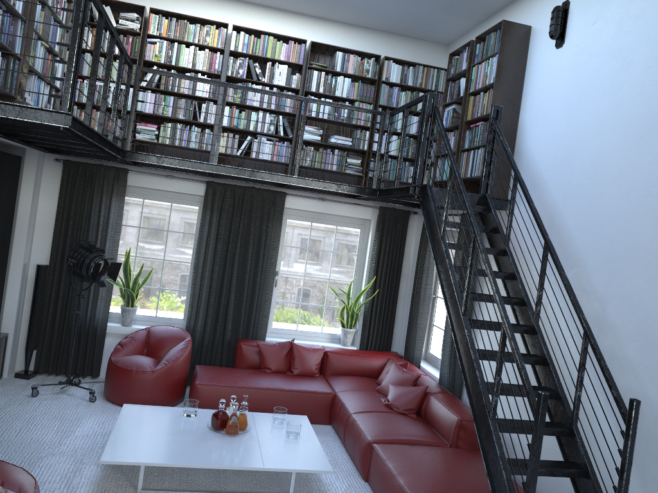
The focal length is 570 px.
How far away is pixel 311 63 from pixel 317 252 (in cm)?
228

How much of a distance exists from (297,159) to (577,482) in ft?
12.5

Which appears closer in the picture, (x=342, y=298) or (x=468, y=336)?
(x=468, y=336)

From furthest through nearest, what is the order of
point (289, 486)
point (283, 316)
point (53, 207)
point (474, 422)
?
point (283, 316) → point (53, 207) → point (289, 486) → point (474, 422)

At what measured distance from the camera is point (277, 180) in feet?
19.3

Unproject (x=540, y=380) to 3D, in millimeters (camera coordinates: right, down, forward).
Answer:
(1462, 1090, 3943)

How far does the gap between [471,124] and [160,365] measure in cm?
396

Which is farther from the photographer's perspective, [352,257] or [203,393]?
[352,257]

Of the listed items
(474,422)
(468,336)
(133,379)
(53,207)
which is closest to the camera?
(474,422)

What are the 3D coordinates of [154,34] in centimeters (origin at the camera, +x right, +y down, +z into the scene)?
(-191, -207, 622)

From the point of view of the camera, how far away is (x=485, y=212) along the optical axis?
499cm

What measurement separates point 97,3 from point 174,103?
8.33 ft

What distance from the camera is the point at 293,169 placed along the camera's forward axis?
6560mm

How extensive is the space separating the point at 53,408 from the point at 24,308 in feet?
4.73

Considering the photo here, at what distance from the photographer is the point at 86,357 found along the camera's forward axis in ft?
20.6

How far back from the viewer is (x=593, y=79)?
4279 mm

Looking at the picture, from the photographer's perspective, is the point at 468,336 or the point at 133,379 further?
the point at 133,379

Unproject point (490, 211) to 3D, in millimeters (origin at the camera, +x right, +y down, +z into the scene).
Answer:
(1406, -106, 4955)

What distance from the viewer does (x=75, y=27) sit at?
3378 mm

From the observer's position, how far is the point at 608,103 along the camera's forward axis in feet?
13.4

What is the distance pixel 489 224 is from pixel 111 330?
4291 millimetres

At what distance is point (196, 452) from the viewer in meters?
4.28

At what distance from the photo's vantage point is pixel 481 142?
5.40 metres
